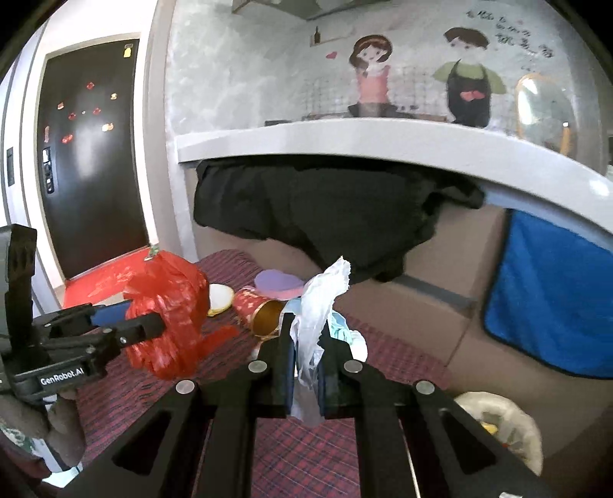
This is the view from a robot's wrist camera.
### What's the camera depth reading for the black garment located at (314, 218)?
around 351mm

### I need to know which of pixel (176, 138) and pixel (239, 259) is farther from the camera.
pixel (176, 138)

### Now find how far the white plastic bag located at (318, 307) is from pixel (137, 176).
around 2288mm

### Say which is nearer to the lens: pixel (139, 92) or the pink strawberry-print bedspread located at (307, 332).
I don't see any pink strawberry-print bedspread in this image.

